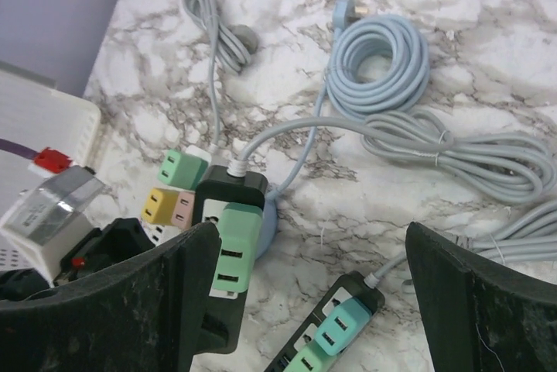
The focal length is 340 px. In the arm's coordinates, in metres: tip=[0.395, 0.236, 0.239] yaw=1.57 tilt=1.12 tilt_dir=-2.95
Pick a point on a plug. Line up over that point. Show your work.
Plug: pixel (182, 170)
Where the gripper would land: (399, 247)
Offset right in the image ≈ -0.232 m
Offset up in the image ≈ 0.092 m
Image right, in the arm's axes = (cos(yaw), sin(yaw)) = (cos(1.57), sin(1.57)) = (0.001, 1.000)
Image up, in the arm's axes = (-sin(yaw), cos(yaw)) = (-1.000, 0.001)
Move = offset right · image right + offset up · image up = -0.232 · (0.001, 1.000) + 0.092 · (-1.000, 0.001) = (-0.092, -0.232) m
Target = tip + move = (0.395, 0.236) + (-0.092, -0.232) = (0.303, 0.004) m
Length of the move = √((-0.092)² + (-0.232)²) = 0.250 m
Lined up to begin with (within 0.02 m)? 0.250 ≥ 0.02, so no
